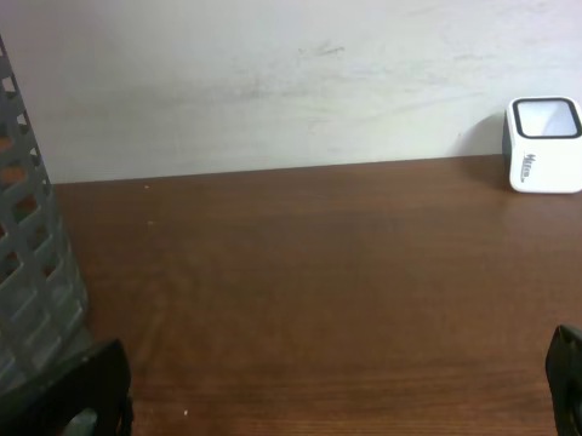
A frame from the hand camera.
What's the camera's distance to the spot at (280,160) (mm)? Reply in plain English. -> From the viewpoint of this photo, the spot at (280,160) is 636 mm away.
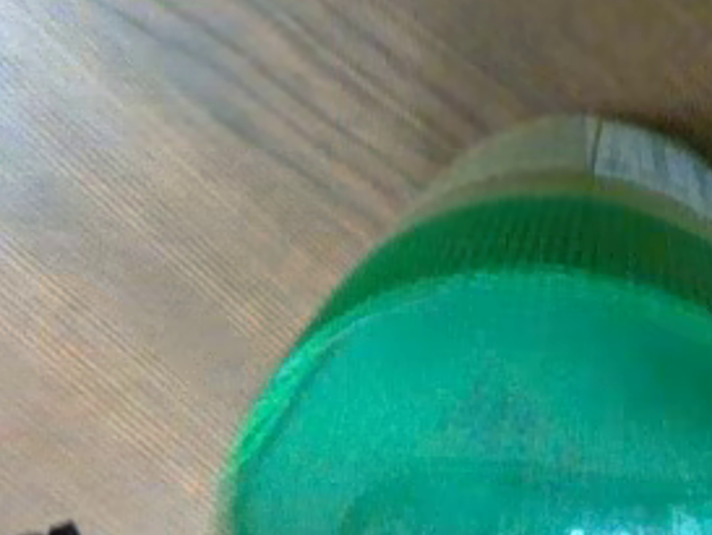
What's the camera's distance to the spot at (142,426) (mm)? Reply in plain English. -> From the viewpoint of this photo, the spot at (142,426) is 198 mm away.
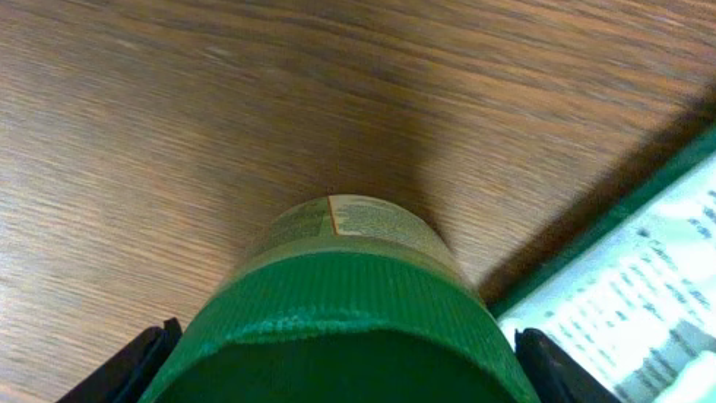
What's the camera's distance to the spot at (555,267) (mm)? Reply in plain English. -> From the viewpoint of this photo, the spot at (555,267) is 142 mm away.
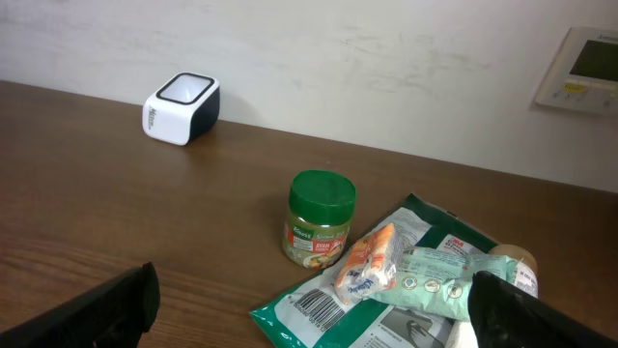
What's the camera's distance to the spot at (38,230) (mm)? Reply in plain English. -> From the viewpoint of this photo, the spot at (38,230) is 318 mm away.
